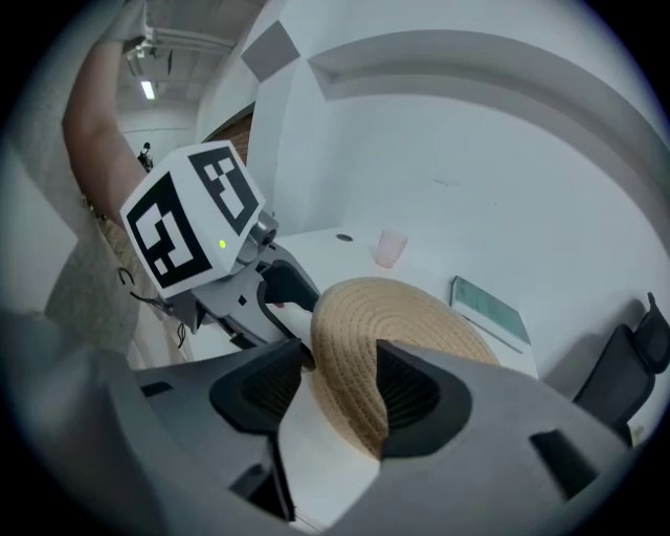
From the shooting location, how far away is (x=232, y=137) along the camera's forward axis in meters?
1.305

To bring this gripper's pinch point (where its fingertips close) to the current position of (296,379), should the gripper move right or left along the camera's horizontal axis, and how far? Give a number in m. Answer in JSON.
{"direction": "left", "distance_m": 0.021}

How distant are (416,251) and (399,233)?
0.146 metres

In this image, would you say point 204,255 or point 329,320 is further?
point 329,320

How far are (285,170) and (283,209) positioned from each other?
0.621 ft

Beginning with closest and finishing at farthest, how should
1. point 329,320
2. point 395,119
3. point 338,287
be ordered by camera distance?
point 329,320
point 338,287
point 395,119

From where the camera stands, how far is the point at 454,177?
0.381 m

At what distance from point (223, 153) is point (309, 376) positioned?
0.751ft

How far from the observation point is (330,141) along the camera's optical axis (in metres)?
0.625

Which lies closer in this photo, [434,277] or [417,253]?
[434,277]

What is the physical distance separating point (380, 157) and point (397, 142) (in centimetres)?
8.1

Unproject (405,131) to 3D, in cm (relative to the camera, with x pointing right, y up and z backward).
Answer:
(23.6, 45.3, -42.4)

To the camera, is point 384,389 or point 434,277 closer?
point 384,389

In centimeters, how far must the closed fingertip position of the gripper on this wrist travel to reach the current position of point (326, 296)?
5.2

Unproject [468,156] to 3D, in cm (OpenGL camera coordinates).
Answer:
(39.0, 31.6, -33.3)

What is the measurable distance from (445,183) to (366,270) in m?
0.371

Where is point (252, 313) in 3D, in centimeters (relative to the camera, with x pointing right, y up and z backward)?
(-6.3, -3.8, -10.8)

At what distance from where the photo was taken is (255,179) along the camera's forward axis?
2.484 ft

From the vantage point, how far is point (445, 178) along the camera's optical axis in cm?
40.0

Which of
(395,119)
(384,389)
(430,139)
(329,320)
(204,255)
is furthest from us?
(395,119)

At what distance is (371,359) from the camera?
0.108 meters

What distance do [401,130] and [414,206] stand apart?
279mm

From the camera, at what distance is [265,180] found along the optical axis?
26.97 inches

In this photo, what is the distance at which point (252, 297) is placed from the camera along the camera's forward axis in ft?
0.373

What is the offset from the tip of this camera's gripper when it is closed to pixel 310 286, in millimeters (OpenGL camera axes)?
(-26, 24, -87)

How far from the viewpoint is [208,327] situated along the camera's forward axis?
0.180 m

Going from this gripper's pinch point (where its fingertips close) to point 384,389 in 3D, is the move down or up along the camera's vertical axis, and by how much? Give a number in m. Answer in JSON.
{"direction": "down", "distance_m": 0.034}
